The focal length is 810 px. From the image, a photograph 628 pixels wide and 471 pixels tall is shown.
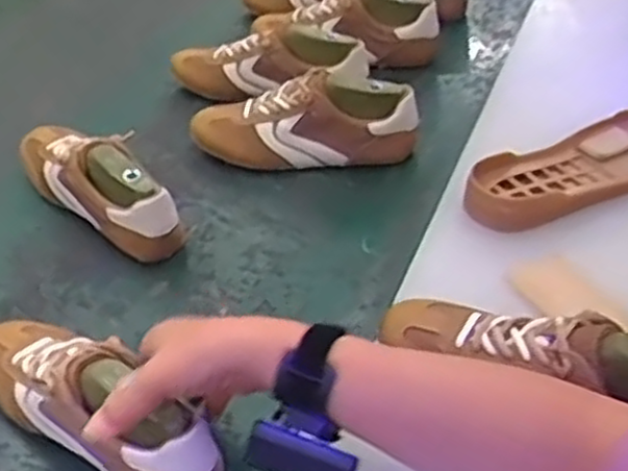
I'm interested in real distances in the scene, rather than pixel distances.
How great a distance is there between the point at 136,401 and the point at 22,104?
0.649 meters

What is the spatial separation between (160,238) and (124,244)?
0.045m

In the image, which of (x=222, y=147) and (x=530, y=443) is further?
(x=222, y=147)

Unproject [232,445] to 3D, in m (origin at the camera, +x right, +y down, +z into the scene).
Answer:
(-0.062, 0.161, 0.623)

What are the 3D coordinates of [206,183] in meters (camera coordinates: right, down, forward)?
(-0.119, -0.057, 0.905)

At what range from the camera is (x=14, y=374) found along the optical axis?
24.81 inches

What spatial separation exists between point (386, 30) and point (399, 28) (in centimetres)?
3.8

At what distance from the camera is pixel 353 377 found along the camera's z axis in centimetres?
48.3

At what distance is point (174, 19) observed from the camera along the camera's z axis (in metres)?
1.271

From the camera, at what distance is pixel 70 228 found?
33.43 inches

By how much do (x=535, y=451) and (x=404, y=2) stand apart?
2.469 ft

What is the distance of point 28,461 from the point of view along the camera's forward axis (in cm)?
62.9

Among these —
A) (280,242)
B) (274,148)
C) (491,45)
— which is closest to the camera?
(280,242)

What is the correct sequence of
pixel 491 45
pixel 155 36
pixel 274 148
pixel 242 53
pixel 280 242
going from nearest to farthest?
pixel 280 242 → pixel 274 148 → pixel 242 53 → pixel 491 45 → pixel 155 36

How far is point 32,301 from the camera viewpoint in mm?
763

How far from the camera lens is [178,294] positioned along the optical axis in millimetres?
763

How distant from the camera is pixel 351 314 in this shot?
0.733 metres

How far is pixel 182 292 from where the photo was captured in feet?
2.513

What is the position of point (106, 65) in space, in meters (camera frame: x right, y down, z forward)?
(-0.297, -0.244, 1.168)

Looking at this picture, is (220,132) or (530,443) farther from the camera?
(220,132)

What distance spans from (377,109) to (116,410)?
0.474 m

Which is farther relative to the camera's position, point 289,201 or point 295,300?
point 289,201

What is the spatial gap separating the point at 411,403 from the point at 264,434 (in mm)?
98
